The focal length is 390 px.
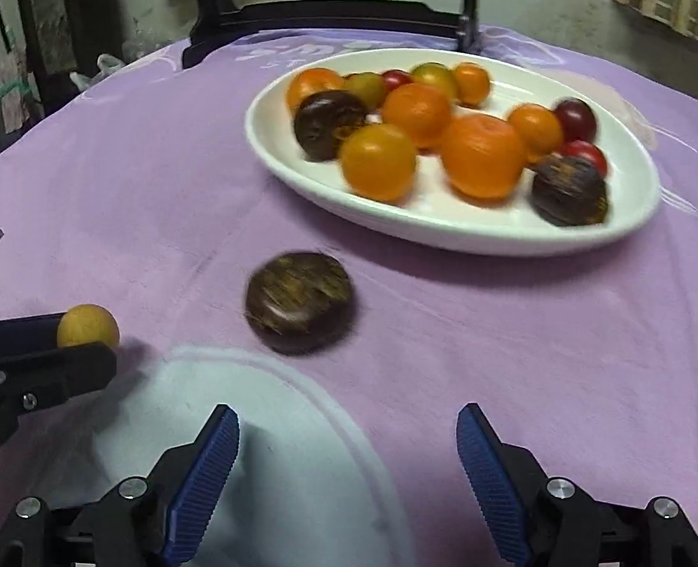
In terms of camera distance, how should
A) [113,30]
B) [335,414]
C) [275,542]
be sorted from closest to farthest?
[275,542] → [335,414] → [113,30]

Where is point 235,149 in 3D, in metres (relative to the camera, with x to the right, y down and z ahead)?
(-0.077, -0.091, 0.247)

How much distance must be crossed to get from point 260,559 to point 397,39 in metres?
0.494

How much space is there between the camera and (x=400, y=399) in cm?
13.2

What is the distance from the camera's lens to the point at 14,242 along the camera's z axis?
209 millimetres

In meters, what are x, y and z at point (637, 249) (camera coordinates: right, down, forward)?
(0.160, -0.022, 0.174)

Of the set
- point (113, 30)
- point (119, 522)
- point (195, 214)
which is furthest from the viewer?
point (113, 30)

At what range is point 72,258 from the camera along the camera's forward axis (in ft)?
0.625

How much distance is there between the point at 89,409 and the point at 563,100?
1.040ft

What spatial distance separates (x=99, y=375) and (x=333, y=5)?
0.464 m

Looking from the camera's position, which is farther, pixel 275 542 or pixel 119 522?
pixel 275 542

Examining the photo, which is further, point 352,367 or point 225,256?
point 225,256

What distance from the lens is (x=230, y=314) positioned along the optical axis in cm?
15.9

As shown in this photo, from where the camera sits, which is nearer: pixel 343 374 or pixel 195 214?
pixel 343 374

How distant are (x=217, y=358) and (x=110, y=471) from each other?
6.3cm

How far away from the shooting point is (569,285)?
0.533ft

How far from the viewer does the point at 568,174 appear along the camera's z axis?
0.168 metres

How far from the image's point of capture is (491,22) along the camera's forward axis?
31.42 inches

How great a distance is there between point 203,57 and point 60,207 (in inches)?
12.96

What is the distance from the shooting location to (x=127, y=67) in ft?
1.417

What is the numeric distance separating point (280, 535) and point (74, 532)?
6.6 centimetres

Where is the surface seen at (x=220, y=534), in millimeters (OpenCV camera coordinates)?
(-42, 80, 102)

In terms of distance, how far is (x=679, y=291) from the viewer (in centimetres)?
15.3
